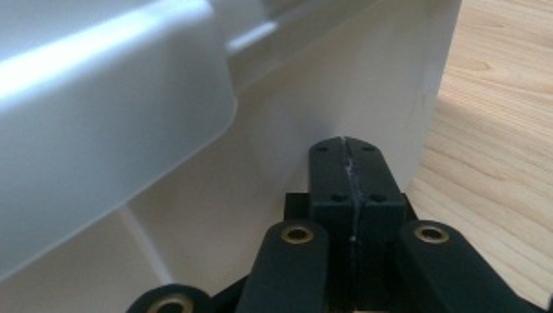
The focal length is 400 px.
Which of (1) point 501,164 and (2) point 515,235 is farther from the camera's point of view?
(1) point 501,164

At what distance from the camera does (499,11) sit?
31.6cm

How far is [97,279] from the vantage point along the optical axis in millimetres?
69

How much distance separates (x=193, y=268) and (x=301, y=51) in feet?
0.166

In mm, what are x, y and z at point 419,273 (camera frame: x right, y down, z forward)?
(23, 19, 62)

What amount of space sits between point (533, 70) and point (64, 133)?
0.291 metres

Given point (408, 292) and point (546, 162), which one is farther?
point (546, 162)

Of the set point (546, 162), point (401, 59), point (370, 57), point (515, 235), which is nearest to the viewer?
point (370, 57)

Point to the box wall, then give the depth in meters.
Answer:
(344, 73), 0.098 meters

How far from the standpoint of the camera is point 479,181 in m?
0.191

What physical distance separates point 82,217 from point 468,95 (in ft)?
0.790

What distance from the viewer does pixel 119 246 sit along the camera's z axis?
0.069 m

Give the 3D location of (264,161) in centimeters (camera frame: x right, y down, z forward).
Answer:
(-0.2, 0.1, 8.8)

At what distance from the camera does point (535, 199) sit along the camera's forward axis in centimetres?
18.0

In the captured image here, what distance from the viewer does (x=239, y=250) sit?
9.4 centimetres

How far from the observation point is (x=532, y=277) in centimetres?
15.4

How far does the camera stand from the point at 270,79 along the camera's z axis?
0.257ft

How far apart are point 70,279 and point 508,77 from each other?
0.892ft
